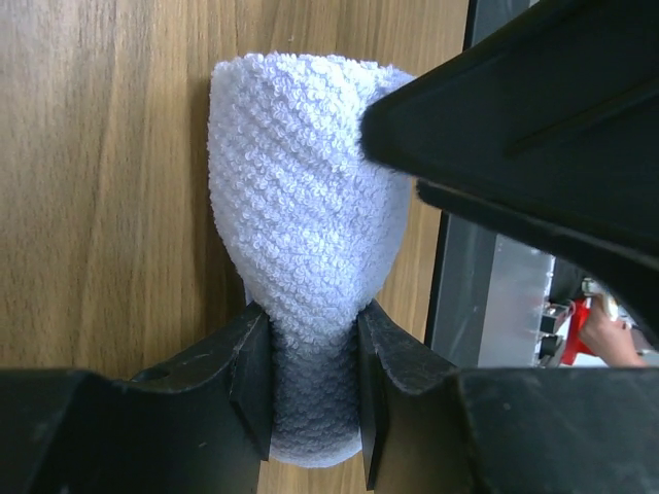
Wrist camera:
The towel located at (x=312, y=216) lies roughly 5 centimeters from the fingertips.
